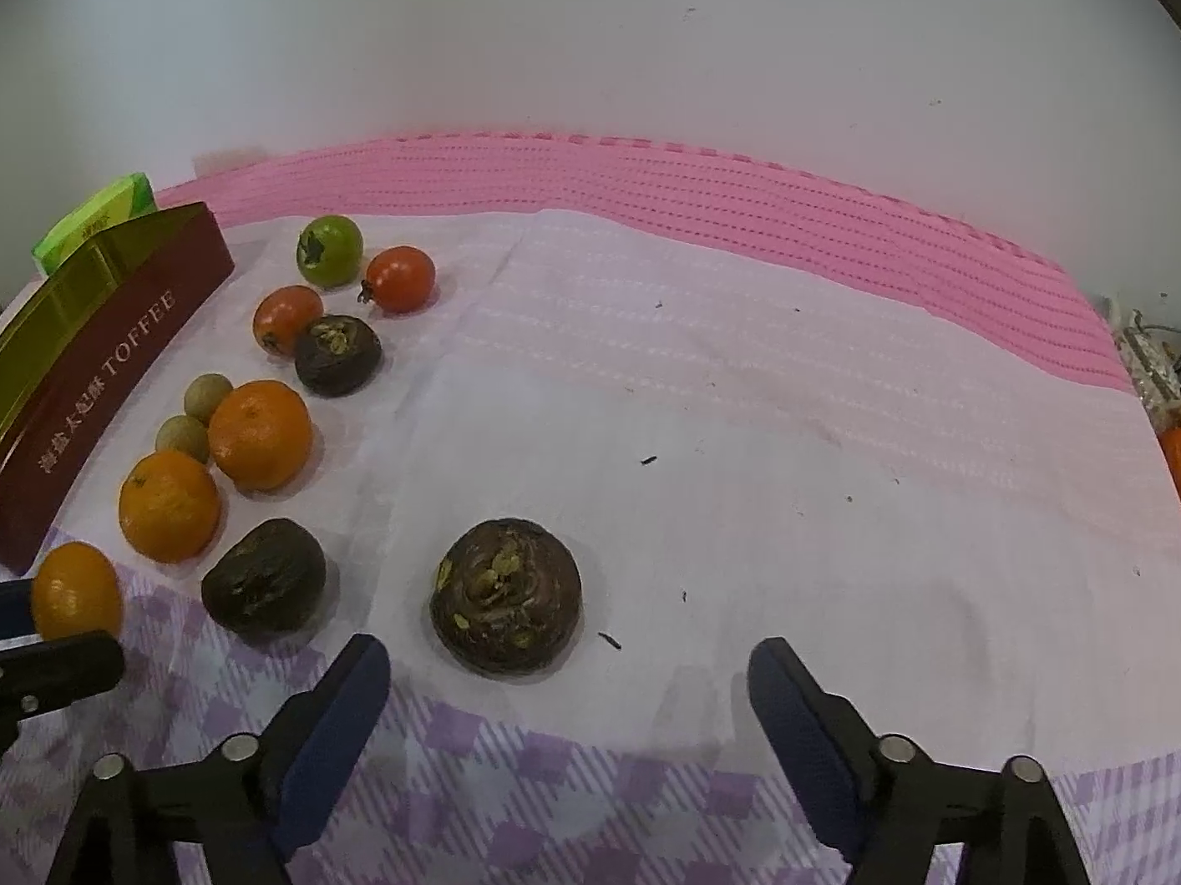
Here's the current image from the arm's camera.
If both were the same real size, which would look bigger in the photo: the dark round fruit @ column 507, row 584 or the red tomato @ column 400, row 275? the dark round fruit
If the photo is revealed on screen with a downward wipe, which of the dark round fruit @ column 507, row 584 or the red tomato @ column 400, row 275 shows up first? the red tomato
Sorting items by how far they are from the camera, closest first, does the red tomato @ column 400, row 275 come after the dark round fruit @ column 507, row 584? yes
